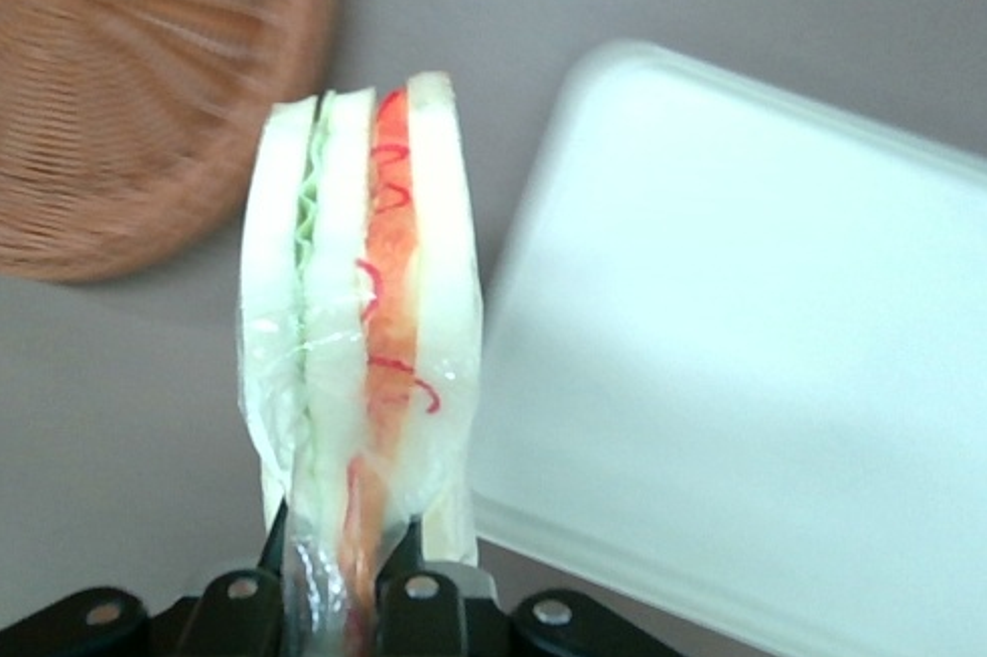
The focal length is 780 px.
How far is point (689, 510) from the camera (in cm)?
40.9
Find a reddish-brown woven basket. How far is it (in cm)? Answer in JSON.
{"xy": [29, 3], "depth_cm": 40.6}
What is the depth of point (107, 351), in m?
0.439
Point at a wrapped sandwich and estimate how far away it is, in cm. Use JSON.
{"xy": [367, 287], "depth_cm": 14.0}
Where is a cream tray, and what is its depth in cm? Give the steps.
Pixel: (770, 385)
Opposite edges: (731, 636), (904, 133)
Size in the image = sqrt((904 - 731)**2 + (636 - 133)**2) = 532 px
Actual size ~ 27.2 cm
Distance from the camera = focal length * actual size / size in the image = 780 * 27.2 / 532 = 39.9 cm
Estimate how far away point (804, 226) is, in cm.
38.0
